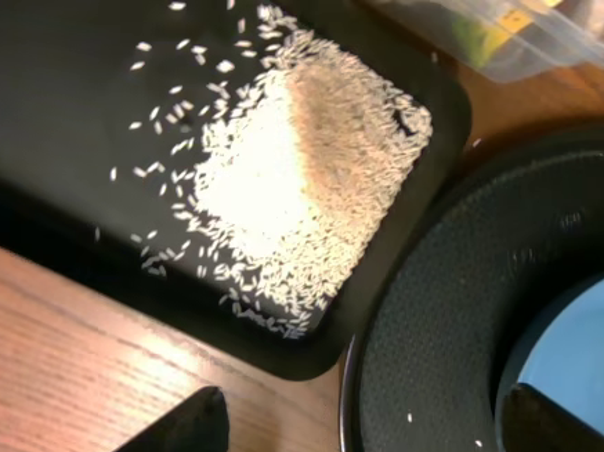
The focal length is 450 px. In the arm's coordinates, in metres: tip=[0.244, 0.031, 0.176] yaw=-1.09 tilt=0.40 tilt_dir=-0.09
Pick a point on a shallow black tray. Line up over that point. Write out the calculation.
Shallow black tray: at (21, 144)
Spot straight below the gripper: (297, 267)
Error right in the image: about -0.145 m
Error up in the image: about 0.070 m
Image right, in the arm's axes = (cos(yaw), sin(yaw)) = (cos(-1.09), sin(-1.09)) = (0.462, -0.887)
Image up, in the arm's axes = (-sin(yaw), cos(yaw)) = (0.887, 0.462)
Move = error right * image right + error up * image up = -0.145 * (0.462, -0.887) + 0.070 * (0.887, 0.462) = (-0.005, 0.161) m
Goal = tip + move = (0.244, 0.031) + (-0.005, 0.161) = (0.239, 0.192) m
Length of the move = sqrt((-0.005)^2 + 0.161^2) = 0.161 m
Lined up already (within 0.02 m)? 0.161 >= 0.02, so no
